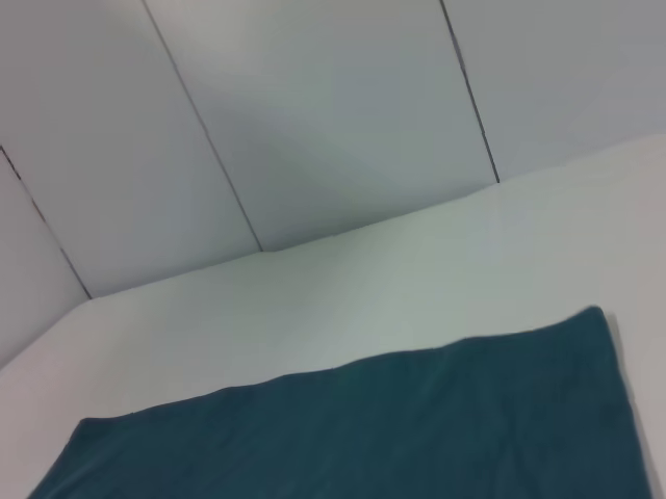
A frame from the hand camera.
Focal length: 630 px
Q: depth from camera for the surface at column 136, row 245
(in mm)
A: Approx. 1102 mm
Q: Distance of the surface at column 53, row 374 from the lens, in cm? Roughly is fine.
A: Approx. 88 cm
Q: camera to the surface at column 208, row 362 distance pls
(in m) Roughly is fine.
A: Approx. 0.72 m
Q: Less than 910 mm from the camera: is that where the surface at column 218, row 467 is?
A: Yep
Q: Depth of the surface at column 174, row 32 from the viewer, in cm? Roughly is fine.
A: Approx. 90 cm
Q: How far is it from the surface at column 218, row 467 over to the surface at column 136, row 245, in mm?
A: Approx. 668 mm
